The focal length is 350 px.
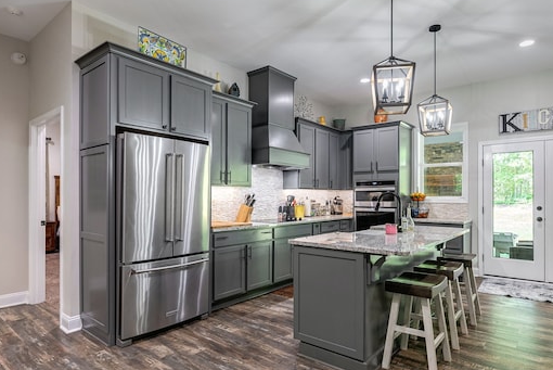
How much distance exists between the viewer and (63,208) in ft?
10.9

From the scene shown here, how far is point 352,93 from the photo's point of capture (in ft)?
21.1

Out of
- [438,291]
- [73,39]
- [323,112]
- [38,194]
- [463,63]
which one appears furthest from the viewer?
[323,112]

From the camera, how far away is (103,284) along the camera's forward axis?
3044 millimetres

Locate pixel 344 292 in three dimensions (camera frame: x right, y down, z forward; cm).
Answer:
(50, 80, 263)

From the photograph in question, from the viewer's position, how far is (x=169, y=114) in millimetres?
3451

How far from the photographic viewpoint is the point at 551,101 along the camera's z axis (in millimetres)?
5351

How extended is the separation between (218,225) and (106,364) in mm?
1821

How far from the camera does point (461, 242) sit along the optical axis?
18.2 feet

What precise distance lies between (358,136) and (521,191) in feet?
8.63

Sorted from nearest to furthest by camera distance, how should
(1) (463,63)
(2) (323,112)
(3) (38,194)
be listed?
(3) (38,194) → (1) (463,63) → (2) (323,112)

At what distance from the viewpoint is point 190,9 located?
3449 millimetres

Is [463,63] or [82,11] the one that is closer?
[82,11]

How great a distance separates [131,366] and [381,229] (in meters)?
2.79

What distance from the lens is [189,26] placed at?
3806mm

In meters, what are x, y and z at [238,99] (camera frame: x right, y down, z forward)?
(-0.51, -1.13, 4.64)

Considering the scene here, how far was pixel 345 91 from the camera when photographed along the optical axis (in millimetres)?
6303

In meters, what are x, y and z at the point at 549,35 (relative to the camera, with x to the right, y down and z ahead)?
(3.12, -1.71, 4.19)

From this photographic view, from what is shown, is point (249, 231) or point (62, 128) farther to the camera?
point (249, 231)

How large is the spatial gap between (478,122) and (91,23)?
5689 mm

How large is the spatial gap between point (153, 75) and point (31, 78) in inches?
74.8

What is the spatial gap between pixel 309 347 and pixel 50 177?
779 cm

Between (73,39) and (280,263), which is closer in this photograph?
(73,39)
